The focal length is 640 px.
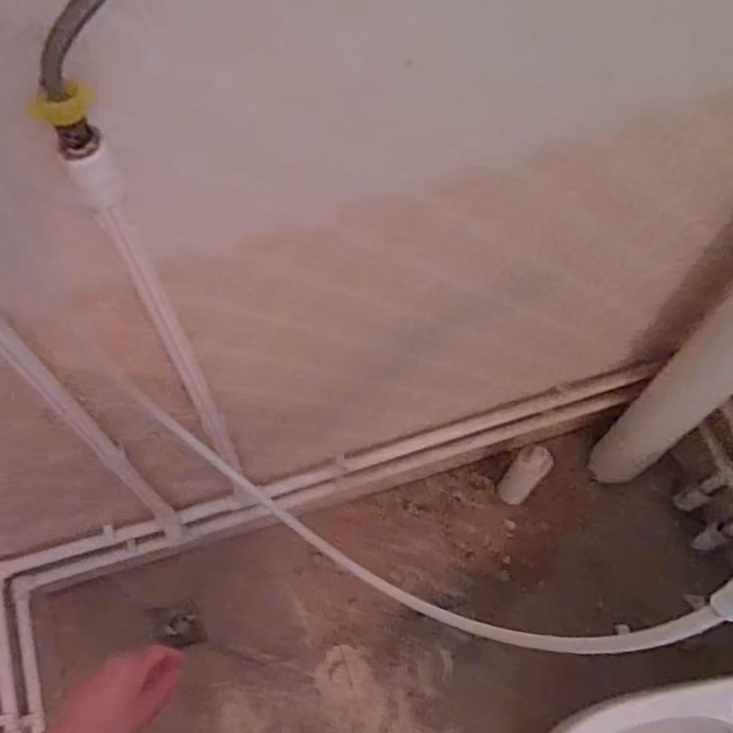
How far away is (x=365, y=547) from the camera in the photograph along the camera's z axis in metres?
1.426

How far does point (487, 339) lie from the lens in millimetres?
1031

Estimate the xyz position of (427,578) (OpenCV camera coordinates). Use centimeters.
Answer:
(14.3, 50.7, 144.9)

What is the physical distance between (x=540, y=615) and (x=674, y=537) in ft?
1.094

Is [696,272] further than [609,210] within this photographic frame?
Yes

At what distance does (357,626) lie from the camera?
1320 millimetres

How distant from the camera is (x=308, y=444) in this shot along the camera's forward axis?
3.660 ft

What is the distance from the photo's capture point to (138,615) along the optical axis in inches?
50.59

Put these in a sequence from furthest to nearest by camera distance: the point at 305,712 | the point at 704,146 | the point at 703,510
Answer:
1. the point at 703,510
2. the point at 305,712
3. the point at 704,146

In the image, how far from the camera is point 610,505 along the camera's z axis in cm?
146.9

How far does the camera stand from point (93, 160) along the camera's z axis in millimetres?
493

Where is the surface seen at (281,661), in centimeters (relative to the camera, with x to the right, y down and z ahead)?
(-18.7, 65.3, 129.1)

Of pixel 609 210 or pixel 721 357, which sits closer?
pixel 609 210

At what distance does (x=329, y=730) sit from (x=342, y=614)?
9.62 inches

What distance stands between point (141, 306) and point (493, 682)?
111.4cm

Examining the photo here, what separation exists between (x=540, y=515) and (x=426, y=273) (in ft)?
2.940

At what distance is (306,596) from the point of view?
1343 mm

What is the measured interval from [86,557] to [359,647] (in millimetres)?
609

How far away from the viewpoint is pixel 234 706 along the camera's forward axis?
1235 mm

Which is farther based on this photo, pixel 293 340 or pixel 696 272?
pixel 696 272

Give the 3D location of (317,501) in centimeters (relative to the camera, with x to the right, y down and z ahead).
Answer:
(-10.2, 28.2, 126.6)

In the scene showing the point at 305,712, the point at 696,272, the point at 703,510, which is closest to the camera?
the point at 696,272

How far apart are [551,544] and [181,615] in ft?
2.843
